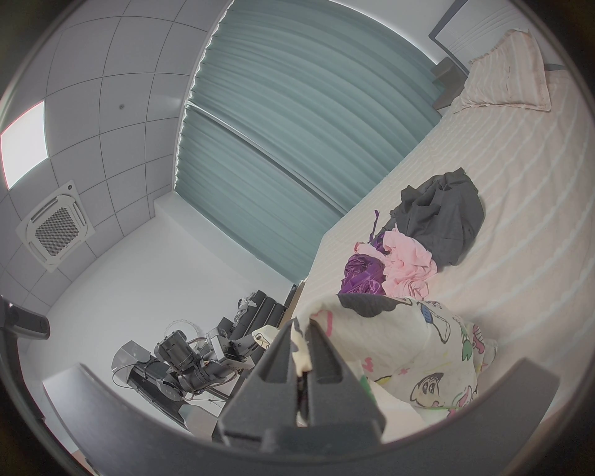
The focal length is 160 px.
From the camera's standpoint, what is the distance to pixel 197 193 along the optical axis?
234.0cm

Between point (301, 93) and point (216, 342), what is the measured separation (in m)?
1.80

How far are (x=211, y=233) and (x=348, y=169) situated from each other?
2270 millimetres

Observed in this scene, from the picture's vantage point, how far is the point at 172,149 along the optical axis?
1888mm

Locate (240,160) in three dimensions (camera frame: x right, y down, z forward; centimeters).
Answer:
(-68.9, -94.6, 177.7)

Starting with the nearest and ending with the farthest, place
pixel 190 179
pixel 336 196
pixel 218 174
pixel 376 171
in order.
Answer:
pixel 376 171, pixel 336 196, pixel 218 174, pixel 190 179

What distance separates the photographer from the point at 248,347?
0.24 metres

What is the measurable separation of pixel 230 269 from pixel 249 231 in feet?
2.17

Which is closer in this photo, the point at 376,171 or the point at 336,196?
the point at 376,171

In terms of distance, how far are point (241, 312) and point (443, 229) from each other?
7.967 ft

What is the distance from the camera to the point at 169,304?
1.82m

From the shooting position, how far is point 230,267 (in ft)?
7.71

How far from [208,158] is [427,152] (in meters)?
2.39

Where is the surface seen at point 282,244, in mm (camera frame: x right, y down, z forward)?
(-212, 97, 2355)

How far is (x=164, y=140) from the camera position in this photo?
1634 millimetres

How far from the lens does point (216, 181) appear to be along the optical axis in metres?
2.08

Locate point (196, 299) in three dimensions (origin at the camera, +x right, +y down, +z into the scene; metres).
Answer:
(-1.510, 0.924, 2.083)

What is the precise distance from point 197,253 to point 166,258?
0.53 metres

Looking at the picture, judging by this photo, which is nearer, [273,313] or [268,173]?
[268,173]

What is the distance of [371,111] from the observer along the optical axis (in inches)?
43.12

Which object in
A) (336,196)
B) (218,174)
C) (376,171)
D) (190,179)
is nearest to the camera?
(376,171)

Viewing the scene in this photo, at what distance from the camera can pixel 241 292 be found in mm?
2521

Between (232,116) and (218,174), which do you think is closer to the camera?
(232,116)
